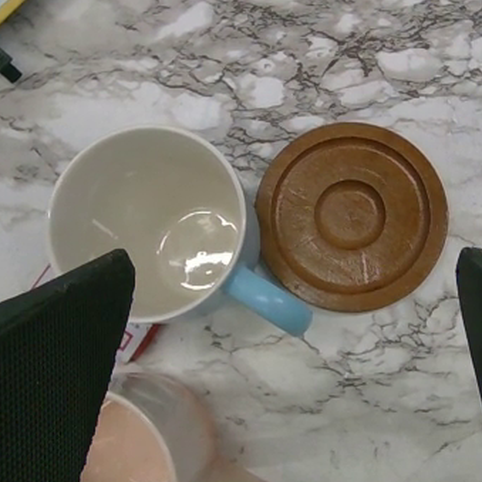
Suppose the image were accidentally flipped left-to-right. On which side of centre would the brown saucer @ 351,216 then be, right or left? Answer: left
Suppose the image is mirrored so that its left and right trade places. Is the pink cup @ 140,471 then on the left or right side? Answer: right
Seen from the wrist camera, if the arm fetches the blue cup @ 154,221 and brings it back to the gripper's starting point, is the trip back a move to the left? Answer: no
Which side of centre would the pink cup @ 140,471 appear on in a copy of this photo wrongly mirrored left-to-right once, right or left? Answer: right
